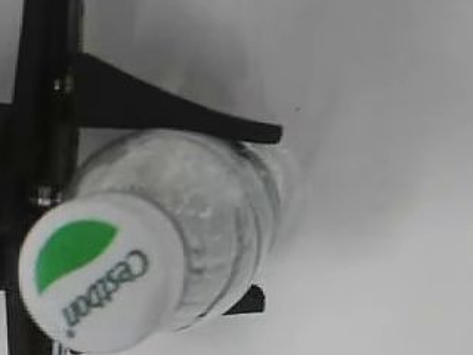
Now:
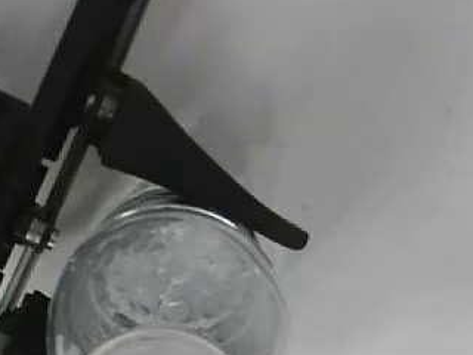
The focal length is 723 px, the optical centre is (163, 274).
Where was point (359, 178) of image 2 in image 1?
[337, 69]
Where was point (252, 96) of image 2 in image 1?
[218, 39]
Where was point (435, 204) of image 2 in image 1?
[414, 65]
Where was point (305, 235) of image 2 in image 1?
[277, 128]
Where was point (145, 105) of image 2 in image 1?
[97, 68]
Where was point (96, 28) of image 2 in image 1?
[45, 27]
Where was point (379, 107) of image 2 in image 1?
[329, 1]
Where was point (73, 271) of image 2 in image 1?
hidden
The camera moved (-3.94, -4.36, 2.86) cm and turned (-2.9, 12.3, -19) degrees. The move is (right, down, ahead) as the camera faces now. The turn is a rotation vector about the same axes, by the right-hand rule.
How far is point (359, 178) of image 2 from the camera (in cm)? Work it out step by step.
In image 1: (337, 69)
Lens distortion: small
With the camera's turn undone = (337, 69) rotated by (2.9, -12.3, 19) degrees = (244, 79)
Parallax in x = 244 − 359 = -115 px
Pixels from centre = 244 − 163 = 81 px
Depth = (focal length × move right − pixels from centre × move ahead) / parallax = (723 × (-3.94) − 81 × 2.86) / (-115) = (-2848.62 − 231.66) / (-115) = -3080.28 / (-115) = 26.8 cm
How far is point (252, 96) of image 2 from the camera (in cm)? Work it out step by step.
In image 1: (218, 39)
Lens distortion: small
With the camera's turn undone = (218, 39) rotated by (2.9, -12.3, 19) degrees = (146, 5)
Parallax in x = 146 − 252 = -106 px
Pixels from centre = 146 − 163 = -17 px
Depth = (focal length × move right − pixels from centre × move ahead) / parallax = (723 × (-3.94) − (-17) × 2.86) / (-106) = (-2848.62 − (-48.62)) / (-106) = -2800 / (-106) = 26.4 cm
